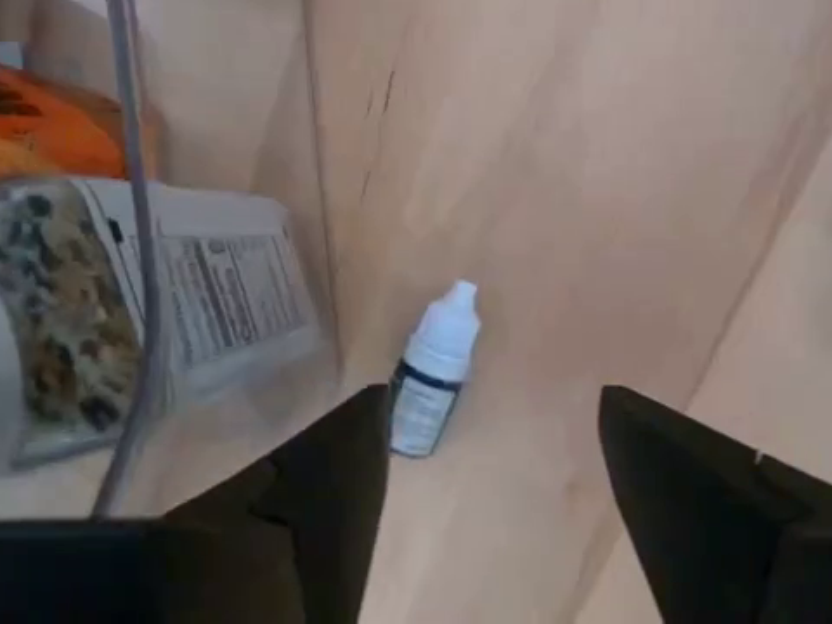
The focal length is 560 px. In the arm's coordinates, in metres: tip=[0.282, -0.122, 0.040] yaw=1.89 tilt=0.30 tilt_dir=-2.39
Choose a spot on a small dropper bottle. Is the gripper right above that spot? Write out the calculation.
Small dropper bottle: pixel (432, 370)
Spot straight below the gripper: (507, 368)
Offset right in the image ≈ -0.020 m
Offset up in the image ≈ 0.001 m
Image right, in the arm's axes = (cos(yaw), sin(yaw)) = (cos(1.89), sin(1.89)) = (-0.314, 0.949)
Image up, in the arm's axes = (-sin(yaw), cos(yaw)) = (-0.949, -0.314)
Move = offset right × image right + offset up × image up = -0.020 × (-0.314, 0.949) + 0.001 × (-0.949, -0.314) = (0.005, -0.019) m
Target = tip + move = (0.282, -0.122) + (0.005, -0.019) = (0.287, -0.141) m
Length of the move = √(0.005² + (-0.019)²) = 0.01965 m
Lined up (within 0.02 m)? 0.01965 < 0.02, so yes
